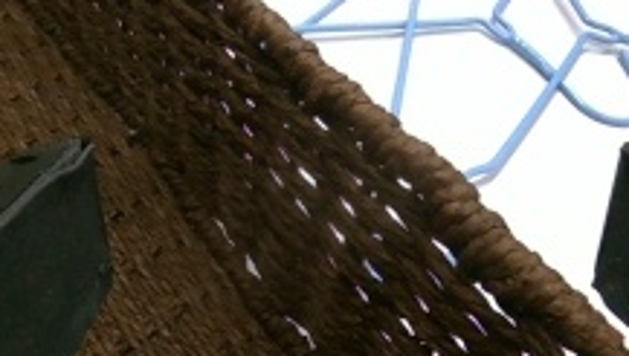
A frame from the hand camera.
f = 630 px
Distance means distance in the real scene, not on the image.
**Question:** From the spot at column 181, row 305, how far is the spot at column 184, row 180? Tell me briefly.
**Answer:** Approximately 5.0 centimeters.

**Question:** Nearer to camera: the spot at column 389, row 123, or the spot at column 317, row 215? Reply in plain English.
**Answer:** The spot at column 389, row 123, by the look of it.

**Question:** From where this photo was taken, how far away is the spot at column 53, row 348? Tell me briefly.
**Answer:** Estimated at 8.2 centimeters.

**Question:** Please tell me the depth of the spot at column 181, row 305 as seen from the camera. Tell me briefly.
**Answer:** Approximately 22.6 centimeters.

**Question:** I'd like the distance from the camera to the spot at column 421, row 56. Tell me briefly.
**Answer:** Somewhere near 34.1 centimeters.

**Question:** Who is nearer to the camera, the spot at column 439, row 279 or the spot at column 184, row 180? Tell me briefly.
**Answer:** Closer: the spot at column 439, row 279

